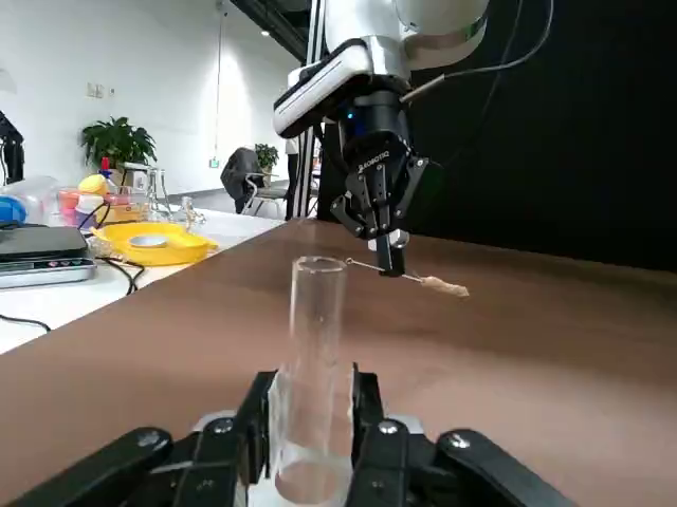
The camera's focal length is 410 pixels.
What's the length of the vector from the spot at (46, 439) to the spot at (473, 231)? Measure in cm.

Approx. 113.0 centimetres.

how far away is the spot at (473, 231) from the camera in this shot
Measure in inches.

Approx. 47.9 inches.

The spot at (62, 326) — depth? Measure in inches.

Approx. 17.3 inches.

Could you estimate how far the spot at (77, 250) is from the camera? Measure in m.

Approx. 0.615 metres.

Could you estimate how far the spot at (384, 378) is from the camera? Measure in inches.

Approx. 16.2 inches.

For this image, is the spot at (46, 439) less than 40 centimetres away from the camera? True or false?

True.

